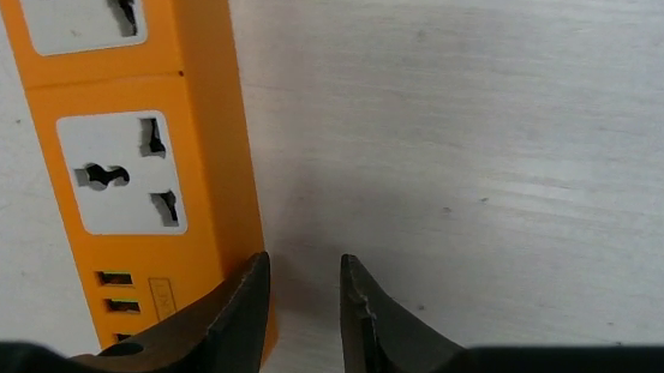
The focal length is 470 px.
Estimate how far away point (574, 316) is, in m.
0.143
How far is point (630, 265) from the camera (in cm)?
13.4
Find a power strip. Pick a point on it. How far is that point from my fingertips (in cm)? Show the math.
Where the fingertips would meet: at (303, 267), depth ≈ 14.9 cm
Power strip: at (115, 8), depth ≈ 11.0 cm
Forward = object depth - fingertip depth = 11.0 - 14.9 = -3.9 cm
Right of the fingertips ≈ -4.3 cm
Down from the fingertips ≈ -6.5 cm
Total distance = sqrt(forward^2 + right^2 + down^2) = sqrt((-3.9)^2 + (-4.3)^2 + (-6.5)^2) = 8.7 cm
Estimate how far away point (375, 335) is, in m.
0.086
